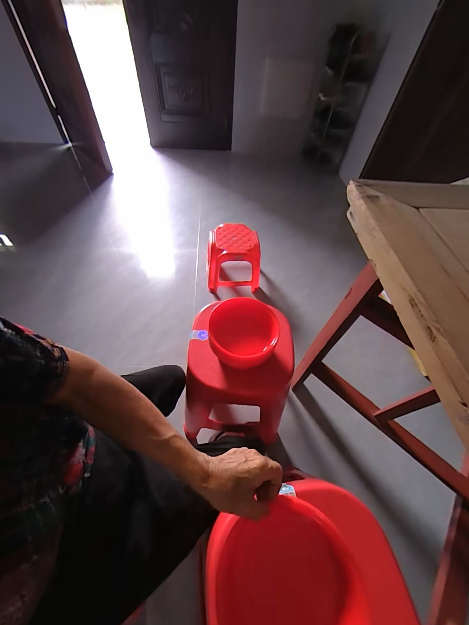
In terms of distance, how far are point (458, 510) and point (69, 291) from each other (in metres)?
1.911

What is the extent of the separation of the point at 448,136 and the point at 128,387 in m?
1.906

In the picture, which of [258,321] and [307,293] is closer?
[258,321]

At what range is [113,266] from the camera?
1.552 metres

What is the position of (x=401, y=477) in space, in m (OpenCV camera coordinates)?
(0.574, 0.566, 0.831)

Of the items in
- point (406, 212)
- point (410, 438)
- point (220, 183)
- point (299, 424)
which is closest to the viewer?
point (406, 212)

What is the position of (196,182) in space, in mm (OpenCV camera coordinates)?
(-339, -1163, 2174)

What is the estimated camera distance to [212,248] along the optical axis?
1248 mm

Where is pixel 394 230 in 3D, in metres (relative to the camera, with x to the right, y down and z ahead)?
(0.221, -0.113, 0.335)

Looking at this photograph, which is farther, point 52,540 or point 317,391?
point 317,391

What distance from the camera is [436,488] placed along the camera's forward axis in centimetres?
77.8

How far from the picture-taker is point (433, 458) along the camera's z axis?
2.354ft

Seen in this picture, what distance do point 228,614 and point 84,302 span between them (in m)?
1.465

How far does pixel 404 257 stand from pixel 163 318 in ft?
3.777

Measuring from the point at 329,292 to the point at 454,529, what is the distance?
1.026 metres

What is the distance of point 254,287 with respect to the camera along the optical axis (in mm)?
1360

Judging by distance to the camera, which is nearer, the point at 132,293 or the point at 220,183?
the point at 132,293

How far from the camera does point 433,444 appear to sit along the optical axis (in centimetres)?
91.2

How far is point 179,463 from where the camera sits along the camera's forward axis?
11.29 inches

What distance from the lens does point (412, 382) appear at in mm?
1147

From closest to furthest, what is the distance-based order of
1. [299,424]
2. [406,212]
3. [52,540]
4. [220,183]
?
[52,540] < [406,212] < [299,424] < [220,183]

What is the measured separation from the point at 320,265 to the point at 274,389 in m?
1.119

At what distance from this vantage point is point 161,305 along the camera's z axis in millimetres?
1369
